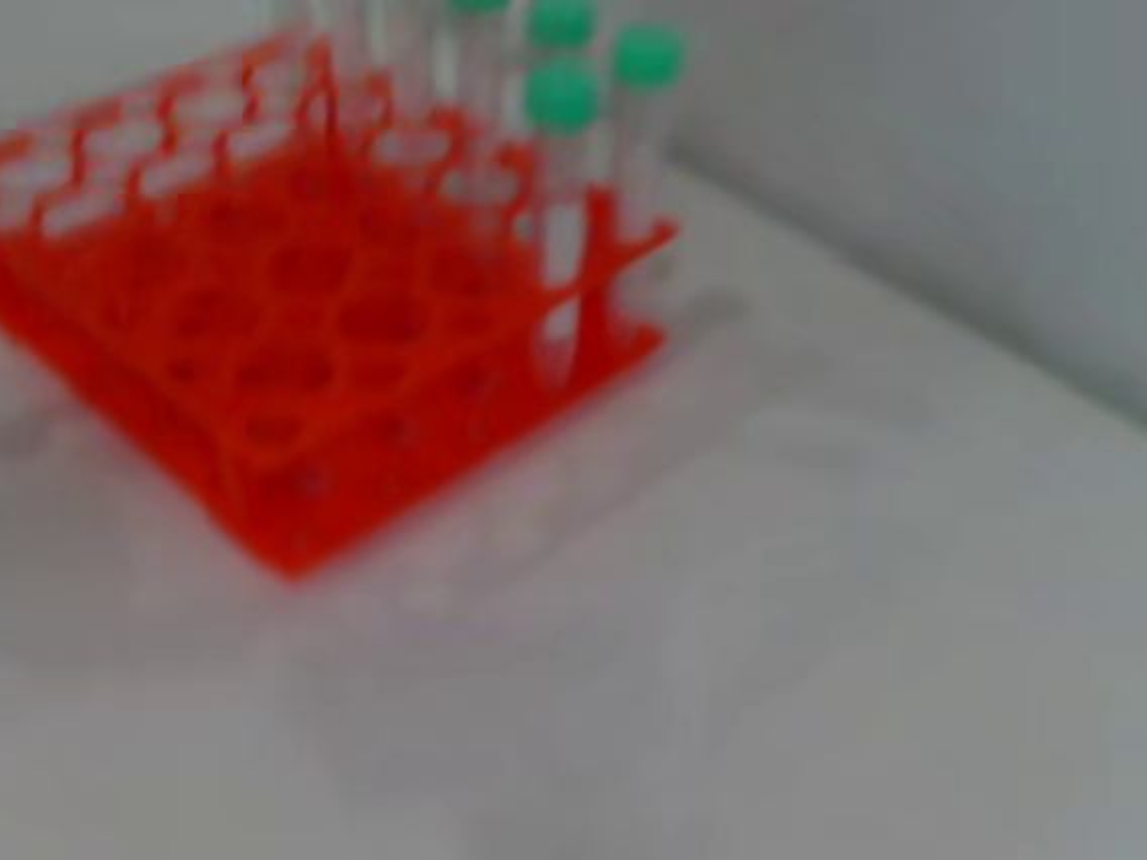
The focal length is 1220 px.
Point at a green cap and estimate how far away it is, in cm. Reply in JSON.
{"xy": [647, 51], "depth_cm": 36.1}
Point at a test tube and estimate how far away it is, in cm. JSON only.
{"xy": [562, 101], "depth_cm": 34.3}
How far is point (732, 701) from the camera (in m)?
0.342
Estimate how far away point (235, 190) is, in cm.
44.2
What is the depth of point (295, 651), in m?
0.348
